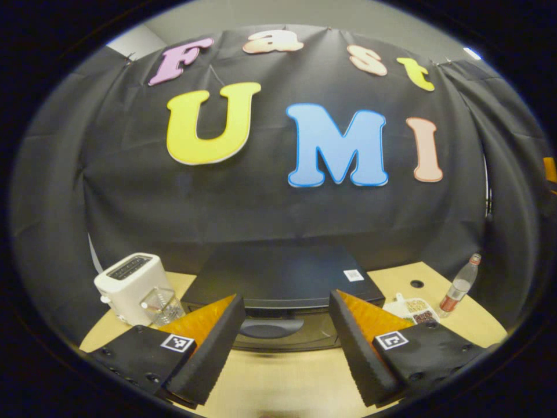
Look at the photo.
How far off is the spot at (390,283) from whoever took this picture, in cm?
50.5 centimeters, roughly.

How far off is the spot at (299,119) from whoever took this picture, in cm?
52.1 centimeters, roughly.

How far off is the spot at (368,96) from whoever took this picture, in cm?
49.8 centimeters, roughly.

How far off is the spot at (223,82) from whoever took this picture, in cm?
49.2 centimeters, roughly.

How far off is the spot at (200,306) from whoever took this picture, in cm?
24.6 centimeters, roughly.

How far off is the spot at (379,176) from whoever took this picture, in cm?
55.6 centimeters, roughly.

need distance the spot at (379,176) to the spot at (223,82)
Report lengths in cm.
That's roughly 66.3 centimeters.

